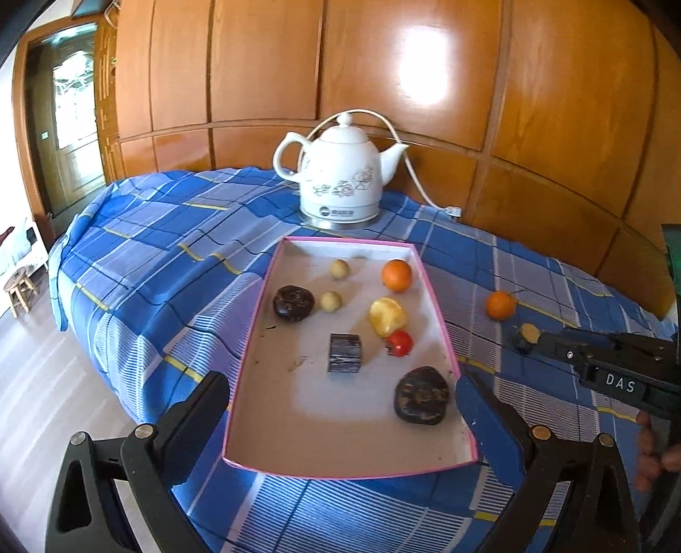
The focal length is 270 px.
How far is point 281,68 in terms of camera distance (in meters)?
0.519

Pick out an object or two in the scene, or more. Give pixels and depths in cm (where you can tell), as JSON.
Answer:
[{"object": "white flowered kettle", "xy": [338, 180], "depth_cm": 41.7}, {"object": "pink-rimmed white tray", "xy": [415, 307], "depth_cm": 31.7}, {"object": "yellow chunk", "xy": [386, 317], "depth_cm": 27.4}, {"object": "red tomato", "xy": [400, 341], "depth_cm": 25.0}, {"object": "small stool", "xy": [19, 289]}]

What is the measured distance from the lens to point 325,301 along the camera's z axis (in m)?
0.294

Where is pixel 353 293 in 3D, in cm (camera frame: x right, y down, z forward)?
(1.6, 2.1, 33.2)

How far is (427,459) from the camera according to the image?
0.579ft

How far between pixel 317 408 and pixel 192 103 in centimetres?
93.7

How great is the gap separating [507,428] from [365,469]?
0.152 metres

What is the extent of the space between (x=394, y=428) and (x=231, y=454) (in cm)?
13.4

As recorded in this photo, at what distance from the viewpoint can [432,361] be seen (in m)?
0.255

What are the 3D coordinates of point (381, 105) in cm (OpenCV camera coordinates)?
(8.8, -37.2, 50.2)

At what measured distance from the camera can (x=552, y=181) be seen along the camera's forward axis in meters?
0.423

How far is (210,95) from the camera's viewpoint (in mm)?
623

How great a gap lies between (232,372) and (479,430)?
223mm

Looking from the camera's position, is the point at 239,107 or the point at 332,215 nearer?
the point at 332,215

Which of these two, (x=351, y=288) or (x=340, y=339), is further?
(x=351, y=288)

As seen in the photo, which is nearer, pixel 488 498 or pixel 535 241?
pixel 488 498

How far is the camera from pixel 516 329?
1.017 feet

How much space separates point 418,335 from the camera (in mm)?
283
